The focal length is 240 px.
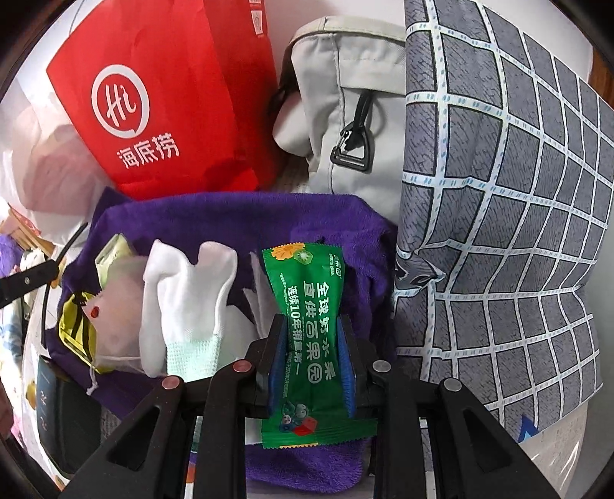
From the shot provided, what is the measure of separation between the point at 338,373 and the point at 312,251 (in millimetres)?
75

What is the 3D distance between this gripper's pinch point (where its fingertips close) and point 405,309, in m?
0.064

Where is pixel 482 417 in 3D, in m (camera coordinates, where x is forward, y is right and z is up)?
(0.045, 0.051, -0.047)

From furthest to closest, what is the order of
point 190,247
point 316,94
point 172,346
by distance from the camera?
1. point 190,247
2. point 316,94
3. point 172,346

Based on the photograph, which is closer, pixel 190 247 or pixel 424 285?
pixel 424 285

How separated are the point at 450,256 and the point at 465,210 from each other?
0.034m

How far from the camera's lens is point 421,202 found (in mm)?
109

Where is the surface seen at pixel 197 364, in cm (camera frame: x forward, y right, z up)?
(9.6, -5.5, -5.0)

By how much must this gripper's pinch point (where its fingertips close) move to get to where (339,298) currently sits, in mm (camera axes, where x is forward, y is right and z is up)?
(1, 14, 16)

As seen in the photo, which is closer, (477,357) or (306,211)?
(477,357)

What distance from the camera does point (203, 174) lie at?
7.94 inches

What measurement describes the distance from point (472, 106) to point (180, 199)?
0.826 feet

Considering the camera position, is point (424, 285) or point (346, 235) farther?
point (346, 235)

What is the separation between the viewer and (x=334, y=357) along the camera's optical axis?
10.8cm

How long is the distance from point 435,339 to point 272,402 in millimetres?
99

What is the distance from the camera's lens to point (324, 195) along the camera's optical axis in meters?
0.189

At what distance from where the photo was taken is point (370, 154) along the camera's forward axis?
0.525ft

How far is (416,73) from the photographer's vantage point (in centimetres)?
7.9

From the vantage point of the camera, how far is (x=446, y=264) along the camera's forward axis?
13.6 cm

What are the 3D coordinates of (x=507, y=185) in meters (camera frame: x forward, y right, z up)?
(0.096, 0.113, 0.044)

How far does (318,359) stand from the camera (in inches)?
4.20

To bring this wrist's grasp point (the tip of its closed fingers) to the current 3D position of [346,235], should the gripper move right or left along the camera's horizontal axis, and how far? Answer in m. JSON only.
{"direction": "right", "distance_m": 0.023}

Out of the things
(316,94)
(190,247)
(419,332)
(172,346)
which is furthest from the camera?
(190,247)

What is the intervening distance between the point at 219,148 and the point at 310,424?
0.208 metres

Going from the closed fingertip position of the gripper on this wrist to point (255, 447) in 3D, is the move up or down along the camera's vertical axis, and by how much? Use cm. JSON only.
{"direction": "down", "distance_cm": 7.0}

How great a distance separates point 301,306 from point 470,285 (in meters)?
0.124

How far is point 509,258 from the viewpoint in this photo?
13.0cm
